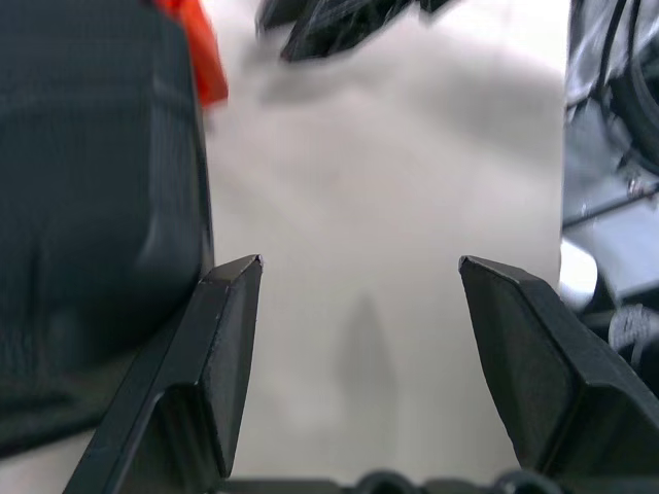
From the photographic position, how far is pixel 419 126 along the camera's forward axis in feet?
0.658

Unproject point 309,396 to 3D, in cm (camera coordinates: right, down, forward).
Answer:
(-0.5, 4.3, 11.8)

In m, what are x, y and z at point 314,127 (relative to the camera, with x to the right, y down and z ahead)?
(-0.006, -0.053, 0.175)

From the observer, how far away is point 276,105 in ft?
0.574

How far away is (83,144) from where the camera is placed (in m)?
0.076

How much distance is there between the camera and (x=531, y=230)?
0.184m

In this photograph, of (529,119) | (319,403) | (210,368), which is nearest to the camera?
(210,368)

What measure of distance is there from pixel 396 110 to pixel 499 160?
0.059m

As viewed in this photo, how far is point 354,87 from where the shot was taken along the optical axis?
0.198 metres

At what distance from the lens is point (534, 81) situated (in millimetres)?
264

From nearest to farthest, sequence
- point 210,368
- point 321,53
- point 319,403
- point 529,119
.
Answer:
1. point 210,368
2. point 319,403
3. point 321,53
4. point 529,119

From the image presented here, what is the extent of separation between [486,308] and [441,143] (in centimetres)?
12.9

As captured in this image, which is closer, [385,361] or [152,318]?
[152,318]

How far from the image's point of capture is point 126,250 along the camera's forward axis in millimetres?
68

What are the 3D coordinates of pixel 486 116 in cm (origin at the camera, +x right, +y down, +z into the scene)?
(8.9, -7.4, 22.5)

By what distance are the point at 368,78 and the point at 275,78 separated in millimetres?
50

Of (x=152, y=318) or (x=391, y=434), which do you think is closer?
(x=152, y=318)

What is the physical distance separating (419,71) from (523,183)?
0.086 m

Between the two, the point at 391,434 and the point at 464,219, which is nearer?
the point at 391,434

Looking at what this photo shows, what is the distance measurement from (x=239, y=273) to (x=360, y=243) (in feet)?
0.256

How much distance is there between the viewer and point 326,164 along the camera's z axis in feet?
0.549

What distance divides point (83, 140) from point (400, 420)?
10.8cm

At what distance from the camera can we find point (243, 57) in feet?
0.604
